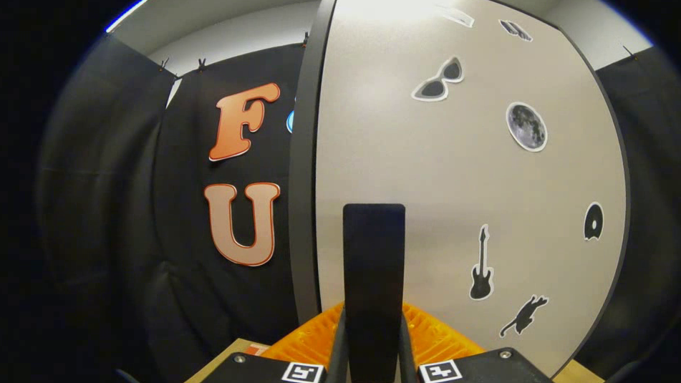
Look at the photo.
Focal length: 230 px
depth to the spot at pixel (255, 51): 82.1 cm
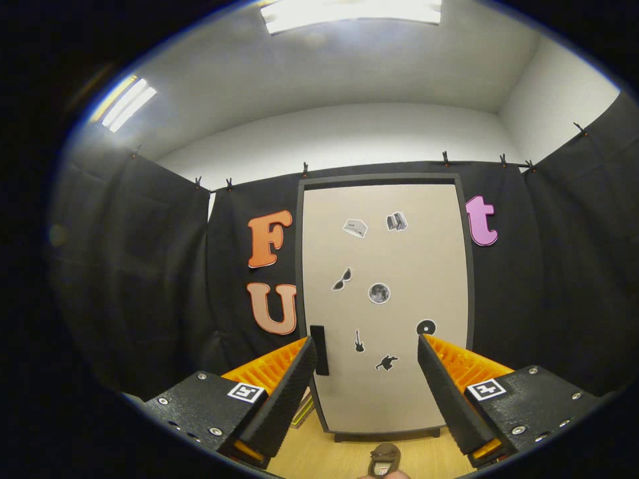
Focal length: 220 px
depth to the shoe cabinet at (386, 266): 42.5 cm
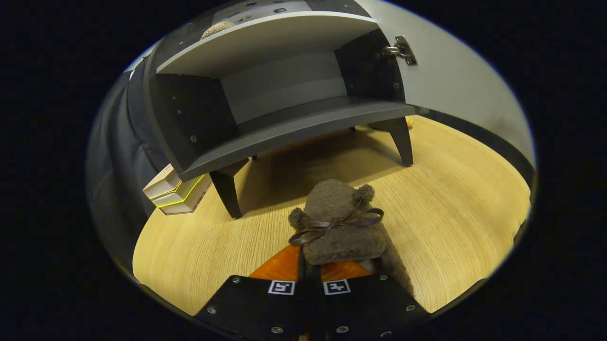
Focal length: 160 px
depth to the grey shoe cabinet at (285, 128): 17.1 cm
